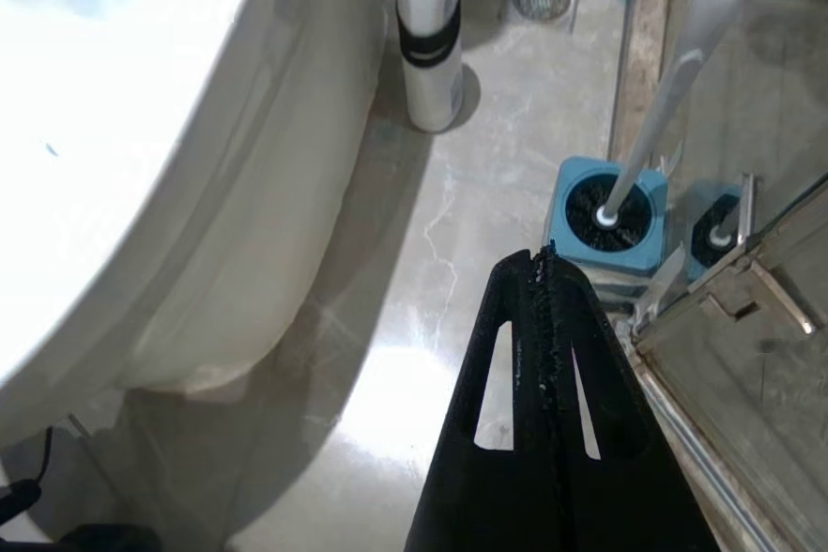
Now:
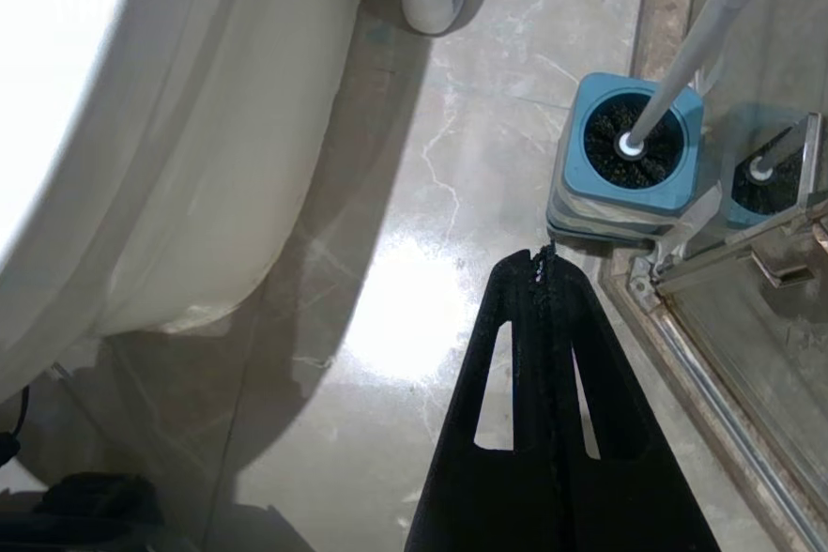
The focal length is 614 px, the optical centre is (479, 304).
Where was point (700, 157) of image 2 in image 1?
[666, 226]
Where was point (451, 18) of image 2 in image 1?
[449, 118]
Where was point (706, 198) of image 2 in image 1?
[672, 258]
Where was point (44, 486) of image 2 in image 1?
[49, 539]
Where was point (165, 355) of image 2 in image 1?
[180, 414]
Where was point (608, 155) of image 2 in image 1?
[587, 226]
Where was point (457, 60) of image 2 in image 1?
[455, 153]
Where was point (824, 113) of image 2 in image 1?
[756, 175]
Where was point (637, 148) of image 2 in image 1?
[612, 219]
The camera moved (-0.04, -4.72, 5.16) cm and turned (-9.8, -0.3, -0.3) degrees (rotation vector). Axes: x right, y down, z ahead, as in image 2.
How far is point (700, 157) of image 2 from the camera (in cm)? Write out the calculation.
Match in image 1: (666, 226)
Lens distortion: small
With the camera's turn undone = (666, 226) rotated by (9.8, 0.3, 0.3) degrees = (677, 117)
Shift in y = 117 - 157 = -40 px
Pixels from centre = 117 - 304 = -187 px
Depth = (focal length × move down - pixels from centre × move ahead) / shift = (614 × (-4.72) - (-187) × 5.16) / (-40) = (-2898.08 - (-964.92)) / (-40) = -1933.16 / (-40) = 48.3 cm
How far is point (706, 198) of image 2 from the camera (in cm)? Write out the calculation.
Match in image 1: (672, 258)
Lens distortion: small
With the camera's turn undone = (672, 258) rotated by (9.8, 0.3, 0.3) degrees = (682, 151)
Shift in y = 151 - 198 = -47 px
Pixels from centre = 151 - 304 = -153 px
Depth = (focal length × move down - pixels from centre × move ahead) / shift = (614 × (-4.72) - (-153) × 5.16) / (-47) = (-2898.08 - (-789.48)) / (-47) = -2108.6 / (-47) = 44.9 cm
